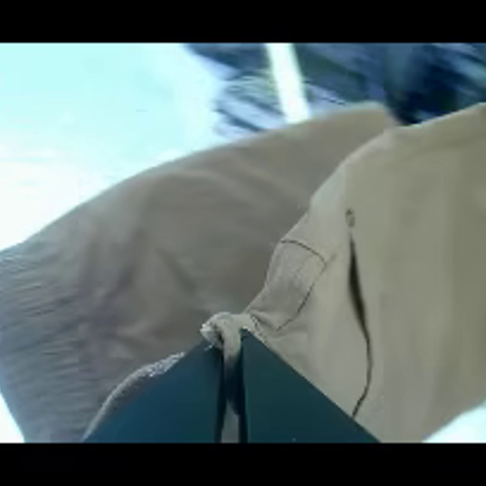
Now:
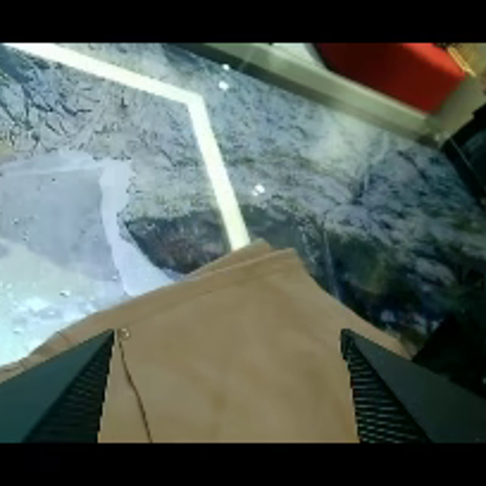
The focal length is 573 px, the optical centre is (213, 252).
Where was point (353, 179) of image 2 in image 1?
out of view
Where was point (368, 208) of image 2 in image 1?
out of view
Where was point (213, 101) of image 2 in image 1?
out of view
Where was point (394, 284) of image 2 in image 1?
out of view
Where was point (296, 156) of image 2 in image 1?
out of view
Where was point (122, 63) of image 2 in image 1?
out of view
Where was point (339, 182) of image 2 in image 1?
out of view
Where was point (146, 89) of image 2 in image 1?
out of view
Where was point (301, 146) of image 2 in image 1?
out of view
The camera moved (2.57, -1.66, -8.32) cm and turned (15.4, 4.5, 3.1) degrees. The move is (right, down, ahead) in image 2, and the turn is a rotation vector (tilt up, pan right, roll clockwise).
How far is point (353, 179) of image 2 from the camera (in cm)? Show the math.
Match in image 1: out of view, so can't triangulate
Estimated depth ≈ 85.6 cm
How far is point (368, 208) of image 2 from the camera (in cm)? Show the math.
Match in image 1: out of view, so can't triangulate
Estimated depth ≈ 81.7 cm
